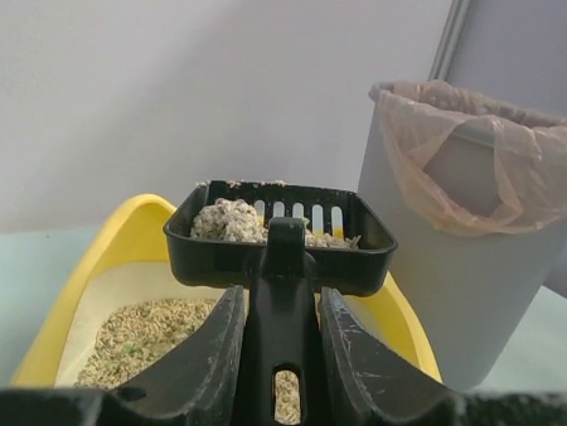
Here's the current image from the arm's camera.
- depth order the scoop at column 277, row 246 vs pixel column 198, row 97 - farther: pixel column 198, row 97
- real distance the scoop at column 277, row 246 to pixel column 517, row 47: 34.4 inches
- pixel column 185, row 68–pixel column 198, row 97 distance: 1.8 inches
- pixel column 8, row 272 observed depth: 21.1 inches
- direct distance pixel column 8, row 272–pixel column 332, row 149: 22.2 inches
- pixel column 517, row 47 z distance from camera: 33.9 inches
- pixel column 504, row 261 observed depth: 16.2 inches
